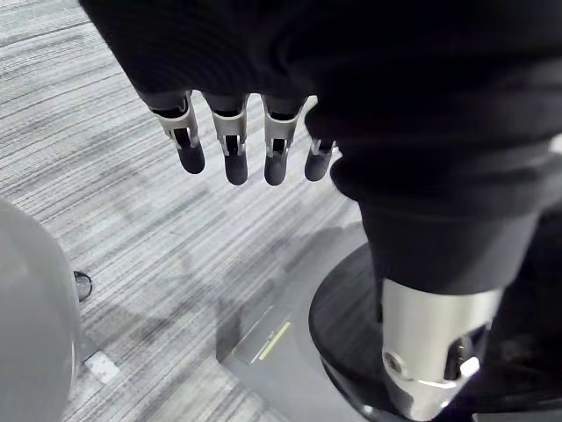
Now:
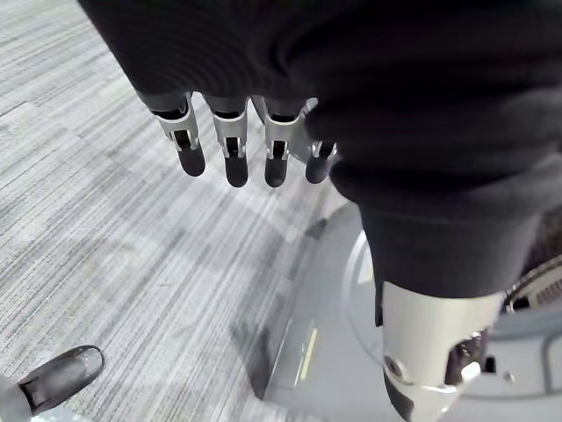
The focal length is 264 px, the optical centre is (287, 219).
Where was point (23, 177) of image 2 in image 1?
[86, 93]
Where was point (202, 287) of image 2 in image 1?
[205, 246]
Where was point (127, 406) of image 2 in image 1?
[106, 322]
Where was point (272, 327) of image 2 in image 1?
[253, 306]
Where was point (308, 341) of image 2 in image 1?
[278, 330]
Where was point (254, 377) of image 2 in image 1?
[221, 341]
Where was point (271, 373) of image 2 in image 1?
[237, 344]
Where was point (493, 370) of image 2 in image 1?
hidden
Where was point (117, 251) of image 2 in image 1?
[143, 186]
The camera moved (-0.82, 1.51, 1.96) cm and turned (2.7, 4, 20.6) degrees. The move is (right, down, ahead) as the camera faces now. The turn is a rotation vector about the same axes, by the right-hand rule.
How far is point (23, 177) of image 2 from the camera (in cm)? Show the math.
In image 1: (86, 93)
Lens distortion: small
With the camera's turn undone = (86, 93) rotated by (-2.7, -4, -20.6) degrees = (27, 185)
Disparity in y = 185 - 177 = 8 px, too small to triangulate
Estimated depth ~ 50.2 cm
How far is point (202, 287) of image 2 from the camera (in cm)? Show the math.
In image 1: (205, 246)
Lens distortion: small
With the camera's turn undone = (205, 246) rotated by (-2.7, -4, -20.6) degrees = (202, 291)
Disparity in y = 291 - 287 = 4 px, too small to triangulate
Estimated depth ~ 57.3 cm
